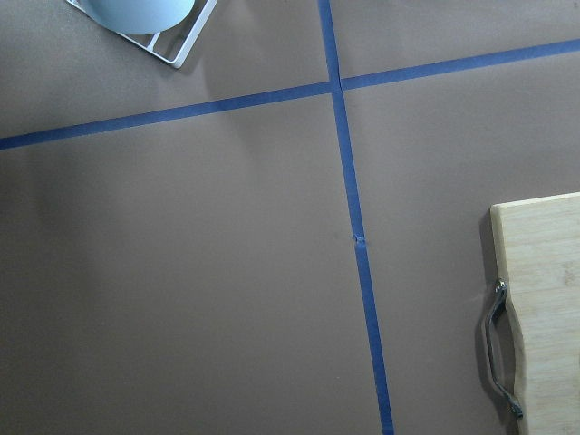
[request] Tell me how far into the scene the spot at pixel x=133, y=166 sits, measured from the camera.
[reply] 370 mm
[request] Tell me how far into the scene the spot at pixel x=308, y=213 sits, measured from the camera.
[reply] 363 mm
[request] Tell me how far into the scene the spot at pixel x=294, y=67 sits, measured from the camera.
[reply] 361 mm
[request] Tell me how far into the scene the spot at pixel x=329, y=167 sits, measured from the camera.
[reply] 361 mm
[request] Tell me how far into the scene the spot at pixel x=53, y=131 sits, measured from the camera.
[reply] 373 mm
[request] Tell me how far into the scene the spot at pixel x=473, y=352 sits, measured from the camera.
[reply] 358 mm
